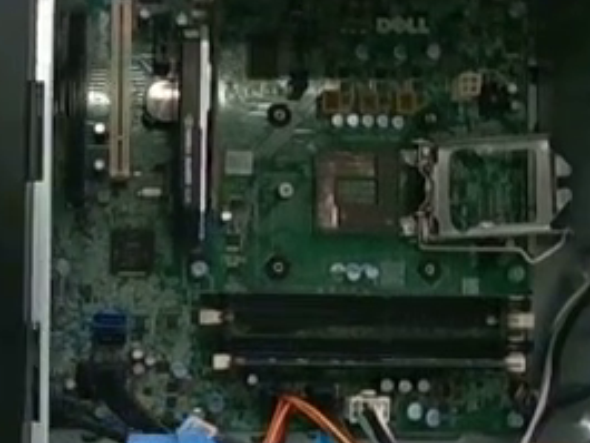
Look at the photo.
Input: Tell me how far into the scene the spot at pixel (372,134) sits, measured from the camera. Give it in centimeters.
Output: About 45.3 cm.
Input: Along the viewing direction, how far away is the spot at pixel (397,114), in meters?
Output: About 0.454 m.
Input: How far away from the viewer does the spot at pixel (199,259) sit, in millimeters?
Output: About 430 mm.
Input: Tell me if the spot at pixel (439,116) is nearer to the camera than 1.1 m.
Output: Yes.
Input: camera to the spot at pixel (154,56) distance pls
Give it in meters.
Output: About 0.431 m.
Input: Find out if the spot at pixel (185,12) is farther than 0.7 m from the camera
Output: No.
